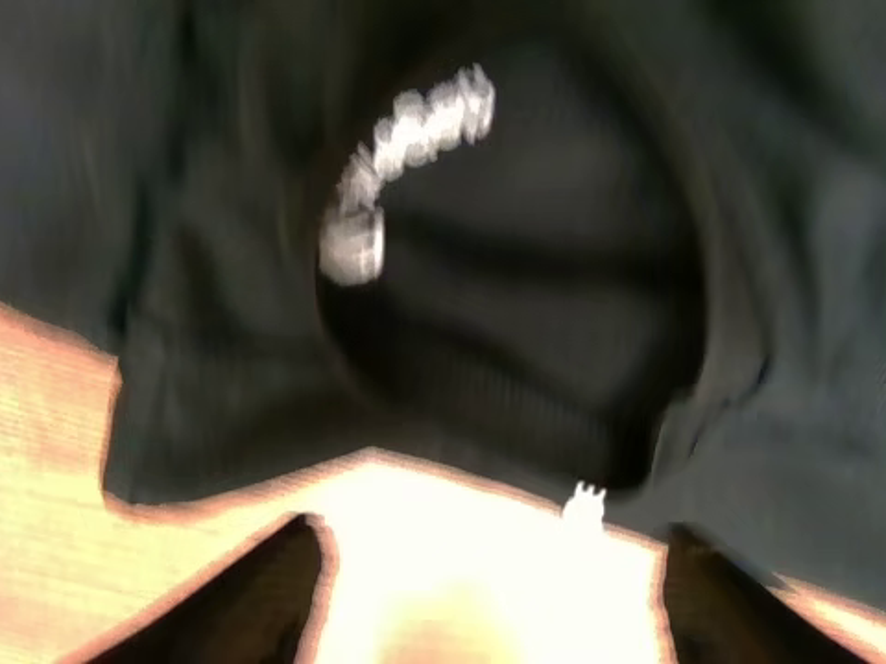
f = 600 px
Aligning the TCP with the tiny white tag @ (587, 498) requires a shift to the right.
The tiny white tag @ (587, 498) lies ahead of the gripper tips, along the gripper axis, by 0.07 meters.
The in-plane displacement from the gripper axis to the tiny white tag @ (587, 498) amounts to 0.03 meters to the right and 0.05 meters down.
